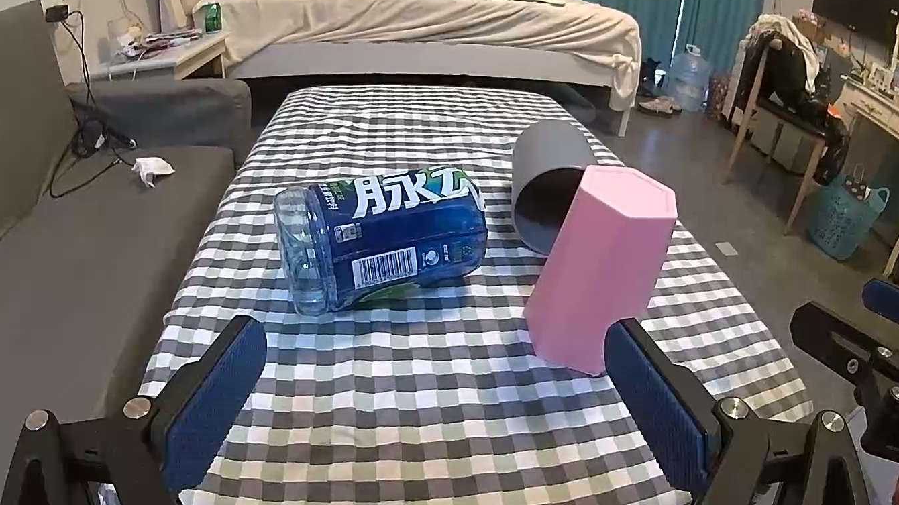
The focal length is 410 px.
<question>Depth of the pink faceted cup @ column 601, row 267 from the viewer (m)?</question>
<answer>0.171 meters</answer>
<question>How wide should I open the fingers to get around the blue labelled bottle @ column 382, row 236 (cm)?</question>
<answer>6.2 centimeters</answer>
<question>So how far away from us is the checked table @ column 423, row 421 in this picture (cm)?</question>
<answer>17.1 centimeters</answer>
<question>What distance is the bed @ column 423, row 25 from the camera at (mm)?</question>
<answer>1543 millimeters</answer>
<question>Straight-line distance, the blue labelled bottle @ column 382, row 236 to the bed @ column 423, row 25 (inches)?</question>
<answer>60.0 inches</answer>
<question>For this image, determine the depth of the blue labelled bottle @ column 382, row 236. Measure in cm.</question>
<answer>20.3 centimeters</answer>
